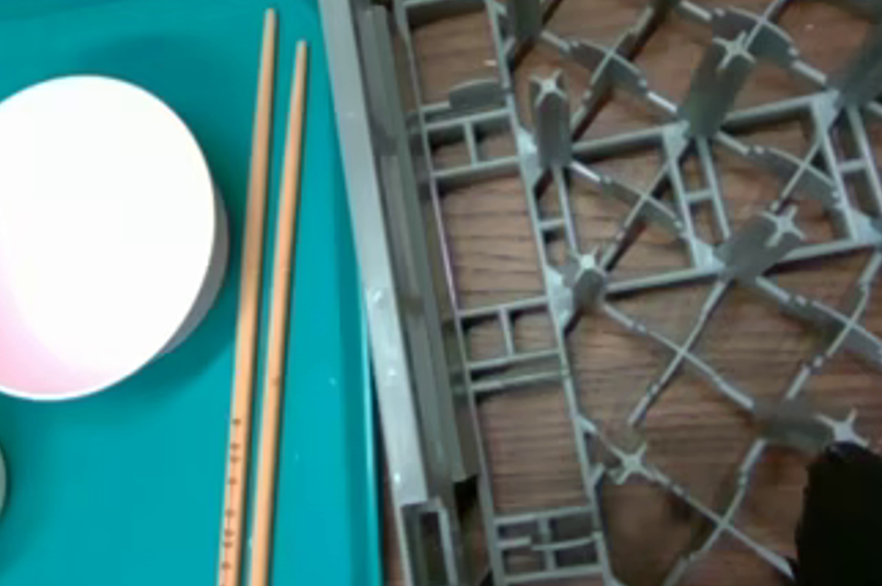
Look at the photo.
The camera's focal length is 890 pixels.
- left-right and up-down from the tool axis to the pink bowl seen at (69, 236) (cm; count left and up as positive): [13, -11]
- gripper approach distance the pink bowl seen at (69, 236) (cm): 25
